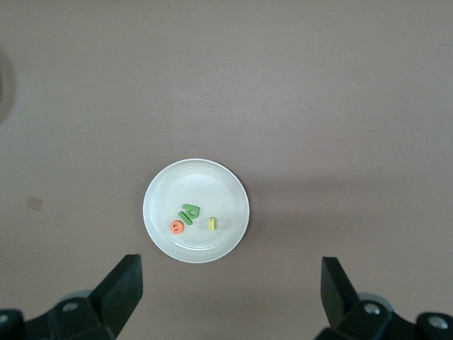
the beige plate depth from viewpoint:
58.4 centimetres
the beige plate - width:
19.9 centimetres
